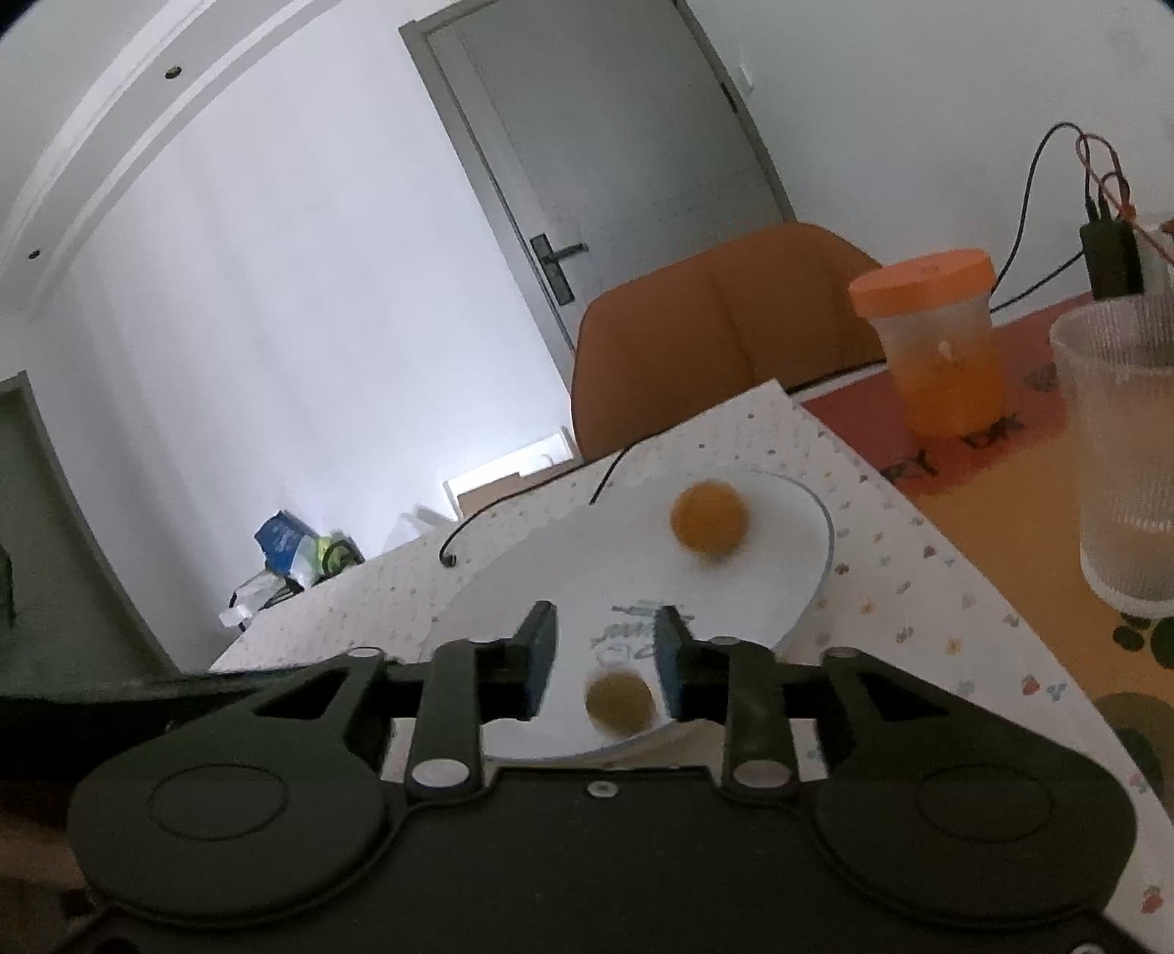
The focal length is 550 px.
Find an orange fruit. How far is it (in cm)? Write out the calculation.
Pixel: (709, 514)
Edges: (682, 492), (738, 548)
Apparent size = sqrt((738 - 682)^2 + (548 - 492)^2) = 79 px
True size: about 4.2 cm
Depth = focal length * true size / apparent size = 550 * 4.2 / 79 = 29.2 cm
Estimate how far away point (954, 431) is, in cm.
29.3
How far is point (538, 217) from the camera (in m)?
1.511
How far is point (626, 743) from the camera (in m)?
0.150
